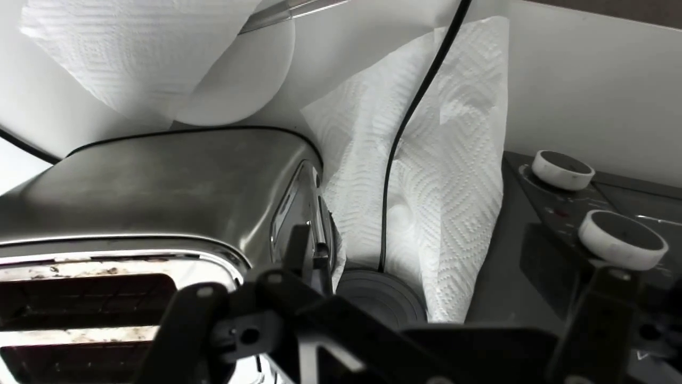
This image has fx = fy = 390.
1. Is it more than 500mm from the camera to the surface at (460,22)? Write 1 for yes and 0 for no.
0
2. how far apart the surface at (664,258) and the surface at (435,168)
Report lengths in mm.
Roughly 170mm
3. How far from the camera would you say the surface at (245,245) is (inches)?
Roughly 8.8in
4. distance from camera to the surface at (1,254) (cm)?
Roughly 23.0cm
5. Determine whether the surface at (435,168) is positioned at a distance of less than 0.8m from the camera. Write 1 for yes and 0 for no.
1
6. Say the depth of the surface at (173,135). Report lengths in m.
Roughly 0.365m
